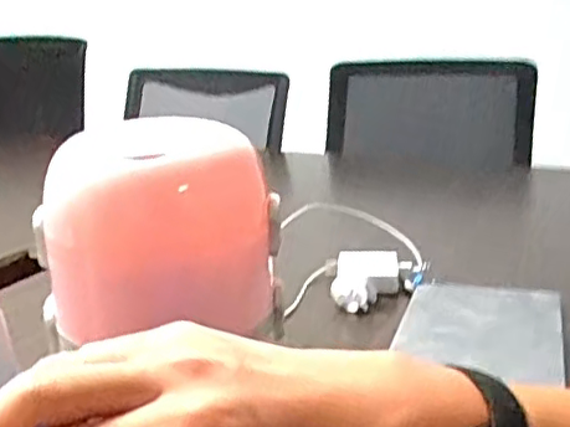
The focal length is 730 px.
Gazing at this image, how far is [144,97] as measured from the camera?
1805 mm

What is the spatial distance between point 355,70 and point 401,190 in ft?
1.130

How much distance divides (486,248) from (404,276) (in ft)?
2.522

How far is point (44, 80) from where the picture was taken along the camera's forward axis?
188.8cm

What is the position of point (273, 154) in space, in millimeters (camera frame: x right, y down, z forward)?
(-25, -131, 1620)

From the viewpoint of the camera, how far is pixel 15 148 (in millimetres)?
2026

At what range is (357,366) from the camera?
31.2 cm

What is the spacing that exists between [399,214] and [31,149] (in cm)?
105.0

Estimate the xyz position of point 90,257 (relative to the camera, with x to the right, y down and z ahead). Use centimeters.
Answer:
(-13.0, 2.9, 49.0)

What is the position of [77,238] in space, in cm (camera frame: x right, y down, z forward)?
(-13.9, 1.7, 48.9)

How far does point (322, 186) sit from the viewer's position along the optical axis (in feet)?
5.212

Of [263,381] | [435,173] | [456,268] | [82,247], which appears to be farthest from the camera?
[456,268]

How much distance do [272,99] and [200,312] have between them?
1262mm

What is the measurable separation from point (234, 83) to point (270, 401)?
5.038ft

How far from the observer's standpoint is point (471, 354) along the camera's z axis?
667 mm

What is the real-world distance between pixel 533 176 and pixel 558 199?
83mm

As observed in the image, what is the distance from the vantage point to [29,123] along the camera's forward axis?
1.978 metres

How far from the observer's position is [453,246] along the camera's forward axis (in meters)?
1.560

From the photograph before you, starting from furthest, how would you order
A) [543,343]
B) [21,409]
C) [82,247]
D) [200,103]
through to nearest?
[200,103]
[543,343]
[82,247]
[21,409]

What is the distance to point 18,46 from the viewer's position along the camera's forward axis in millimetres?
1906

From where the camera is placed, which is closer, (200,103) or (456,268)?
(456,268)

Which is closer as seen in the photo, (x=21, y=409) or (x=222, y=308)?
(x=21, y=409)
